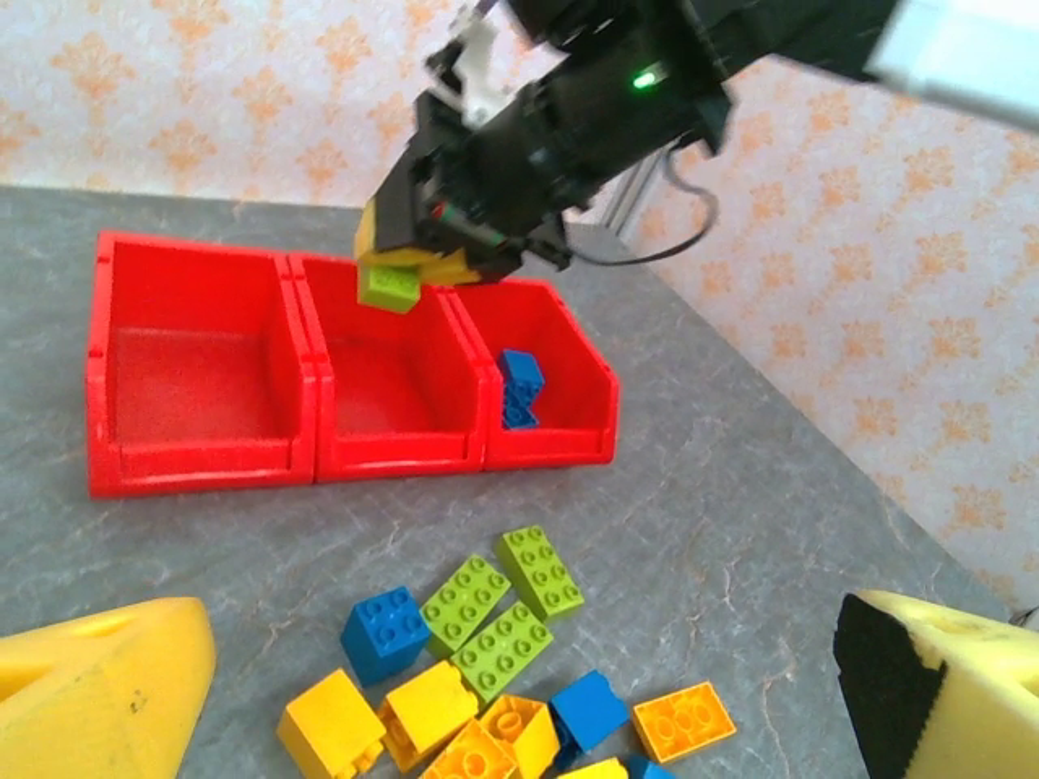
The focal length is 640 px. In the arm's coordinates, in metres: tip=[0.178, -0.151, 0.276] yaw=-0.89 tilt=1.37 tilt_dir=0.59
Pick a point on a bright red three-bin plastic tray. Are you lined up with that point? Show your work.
Bright red three-bin plastic tray: pixel (239, 369)
Spot straight below the gripper: below the picture
Gap right in the picture ~ -0.117 m
Gap up in the picture ~ 0.330 m
Picture right, in the arm's axes = (cos(yaw), sin(yaw)) = (cos(-0.89), sin(-0.89)) = (0.629, -0.777)
Picture up, in the arm's axes = (-sin(yaw), cos(yaw)) = (0.777, 0.629)
Move = gap right * picture right + gap up * picture up = -0.117 * (0.629, -0.777) + 0.330 * (0.777, 0.629) = (0.183, 0.298) m
Target = tip + move = (0.178, -0.151) + (0.183, 0.298) = (0.361, 0.147) m
Distance to move = sqrt(0.183**2 + 0.298**2) = 0.350 m
Lined up (within 0.02 m)? 0.350 >= 0.02, so no
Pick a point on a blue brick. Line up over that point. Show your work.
Blue brick: pixel (383, 636)
Spot straight below the gripper: below the picture
Gap right in the picture ~ 0.020 m
Gap up in the picture ~ 0.127 m
Picture right, in the arm's axes = (cos(yaw), sin(yaw)) = (cos(-0.89), sin(-0.89)) = (0.629, -0.777)
Picture up, in the arm's axes = (-sin(yaw), cos(yaw)) = (0.777, 0.629)
Move = gap right * picture right + gap up * picture up = 0.020 * (0.629, -0.777) + 0.127 * (0.777, 0.629) = (0.111, 0.064) m
Target = tip + move = (0.178, -0.151) + (0.111, 0.064) = (0.289, -0.087) m
Distance to move = sqrt(0.111**2 + 0.064**2) = 0.128 m
Lined up before moving (within 0.02 m)? 0.128 >= 0.02, so no
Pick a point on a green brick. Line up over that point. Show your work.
Green brick: pixel (460, 607)
Spot straight below the gripper: below the picture
Gap right in the picture ~ 0.066 m
Gap up in the picture ~ 0.165 m
Picture right, in the arm's axes = (cos(yaw), sin(yaw)) = (cos(-0.89), sin(-0.89)) = (0.629, -0.777)
Picture up, in the arm's axes = (-sin(yaw), cos(yaw)) = (0.777, 0.629)
Move = gap right * picture right + gap up * picture up = 0.066 * (0.629, -0.777) + 0.165 * (0.777, 0.629) = (0.170, 0.053) m
Target = tip + move = (0.178, -0.151) + (0.170, 0.053) = (0.348, -0.098) m
Distance to move = sqrt(0.170**2 + 0.053**2) = 0.178 m
Lined up before moving (within 0.02 m)? 0.178 >= 0.02, so no
